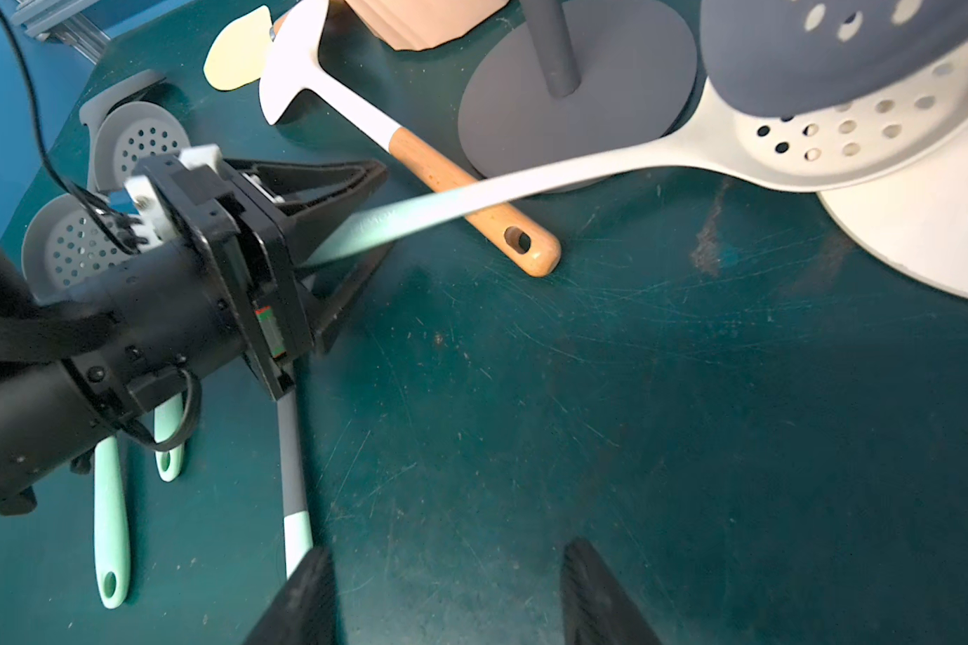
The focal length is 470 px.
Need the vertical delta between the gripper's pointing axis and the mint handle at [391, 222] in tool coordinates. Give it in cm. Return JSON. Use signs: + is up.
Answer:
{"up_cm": 1.9}
